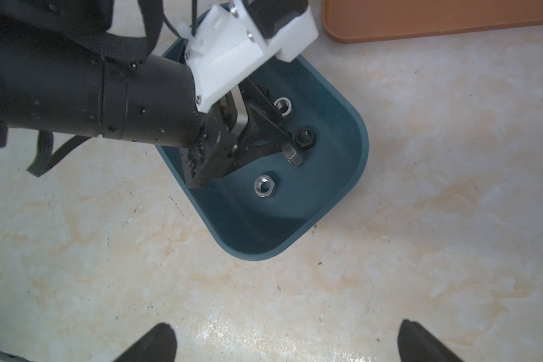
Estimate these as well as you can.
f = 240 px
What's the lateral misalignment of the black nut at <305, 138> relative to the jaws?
Right 17 mm.

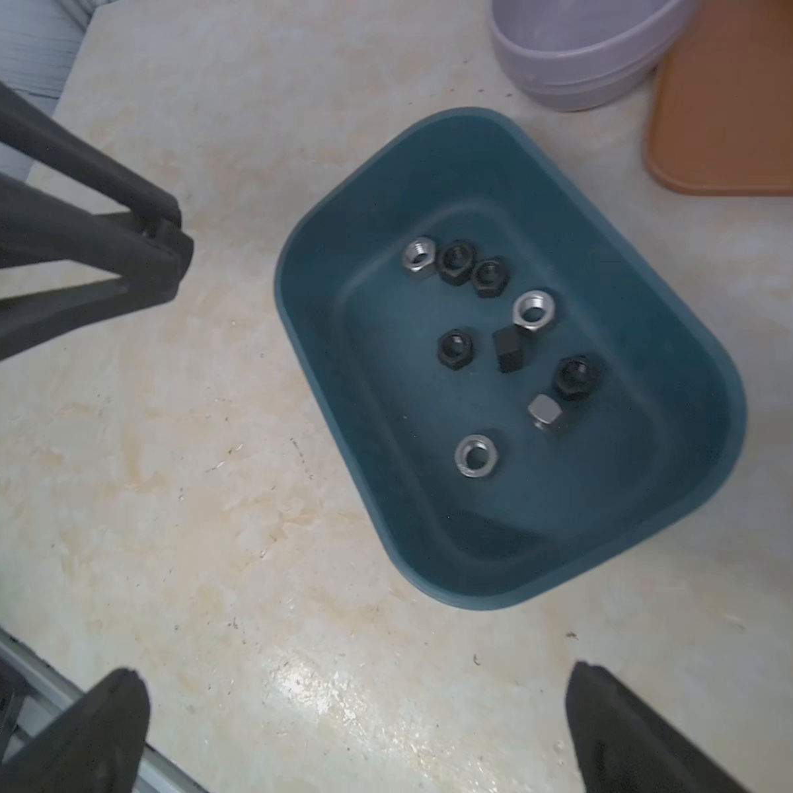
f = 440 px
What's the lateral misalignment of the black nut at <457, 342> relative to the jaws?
Right 62 mm.

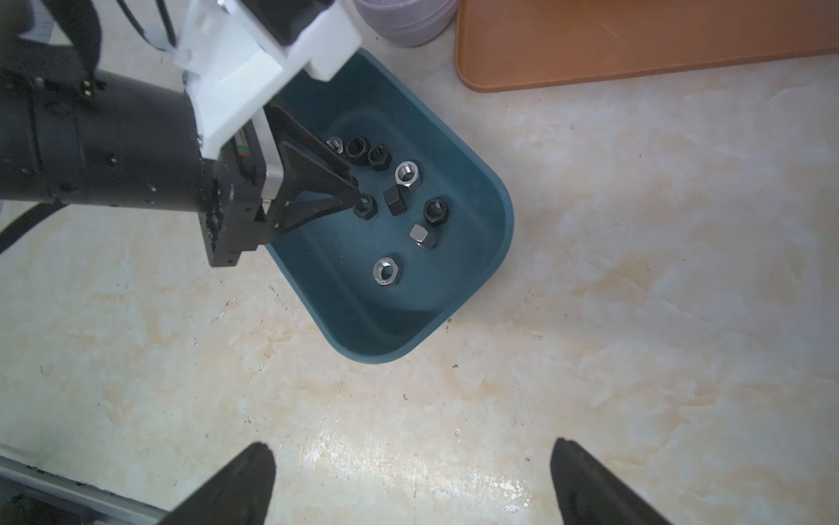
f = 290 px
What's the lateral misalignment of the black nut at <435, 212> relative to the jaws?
Right 18 mm.

